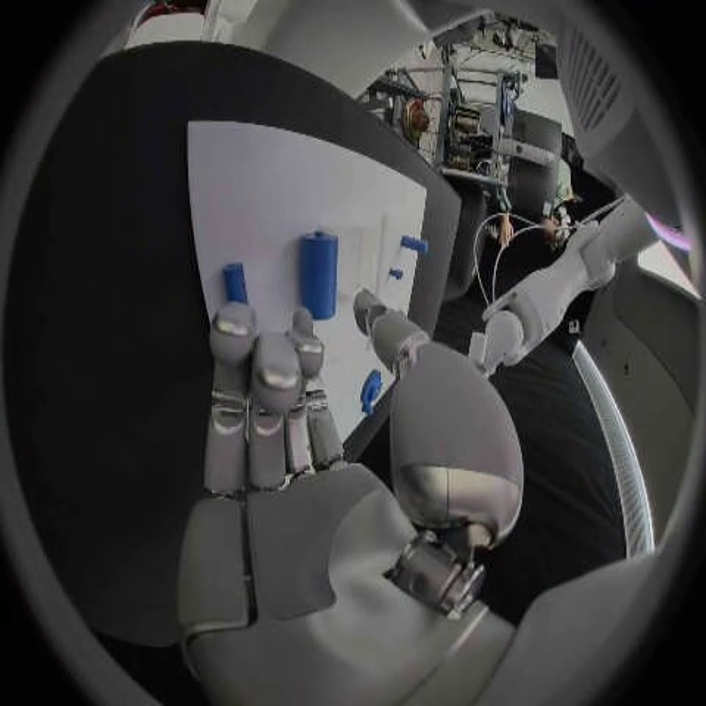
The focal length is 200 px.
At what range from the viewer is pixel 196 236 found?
9.6 cm

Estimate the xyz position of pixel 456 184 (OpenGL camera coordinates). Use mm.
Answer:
(776, 945, -1078)

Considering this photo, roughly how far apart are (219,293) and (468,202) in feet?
5.16

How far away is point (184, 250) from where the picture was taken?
3.78 inches

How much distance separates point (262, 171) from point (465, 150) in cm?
143.4

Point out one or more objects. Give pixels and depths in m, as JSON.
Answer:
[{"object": "bar", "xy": [236, 281], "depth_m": 0.115}, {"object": "cylinder", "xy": [319, 274], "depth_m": 0.159}]

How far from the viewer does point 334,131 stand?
5.61 inches

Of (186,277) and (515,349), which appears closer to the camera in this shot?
(186,277)

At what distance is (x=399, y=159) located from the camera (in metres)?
0.23

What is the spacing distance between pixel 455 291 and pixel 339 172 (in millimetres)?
1477

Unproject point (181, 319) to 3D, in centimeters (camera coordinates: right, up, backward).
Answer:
(-11.5, 1.8, -10.9)

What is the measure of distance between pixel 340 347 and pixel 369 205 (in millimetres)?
152

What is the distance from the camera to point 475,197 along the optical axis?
103.9cm

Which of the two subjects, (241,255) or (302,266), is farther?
(302,266)

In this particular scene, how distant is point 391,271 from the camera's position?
0.29 meters

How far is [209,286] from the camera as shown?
11.4 centimetres

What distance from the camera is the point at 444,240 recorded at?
52.6 centimetres
